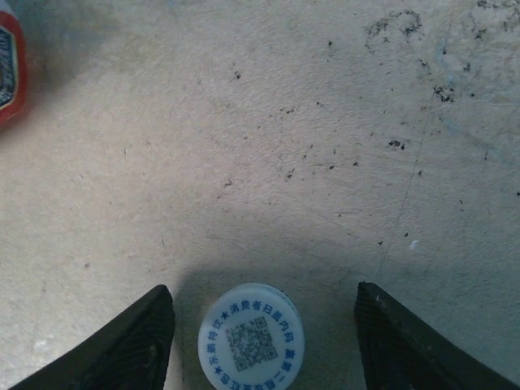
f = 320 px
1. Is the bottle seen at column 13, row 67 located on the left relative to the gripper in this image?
yes
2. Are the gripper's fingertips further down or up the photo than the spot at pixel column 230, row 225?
The gripper's fingertips are further down in the photo.
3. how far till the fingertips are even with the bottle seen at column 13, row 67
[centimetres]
Around 4.8 centimetres to go.
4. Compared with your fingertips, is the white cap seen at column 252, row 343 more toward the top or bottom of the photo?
The white cap seen at column 252, row 343 is closer to the bottom edge than the fingertips.
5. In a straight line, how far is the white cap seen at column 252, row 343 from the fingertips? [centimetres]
Around 1.3 centimetres, I'd say.
